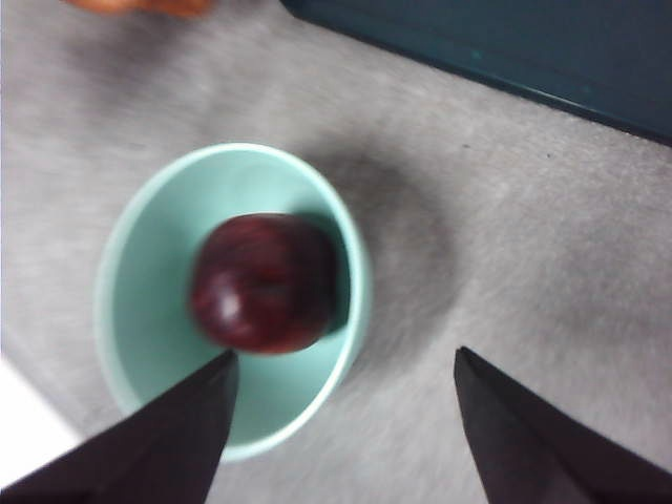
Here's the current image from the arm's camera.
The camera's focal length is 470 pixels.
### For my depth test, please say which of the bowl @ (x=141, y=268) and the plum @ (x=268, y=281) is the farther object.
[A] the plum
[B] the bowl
B

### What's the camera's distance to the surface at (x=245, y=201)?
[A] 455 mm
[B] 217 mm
B

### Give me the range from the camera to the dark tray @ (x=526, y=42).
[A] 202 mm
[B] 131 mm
A

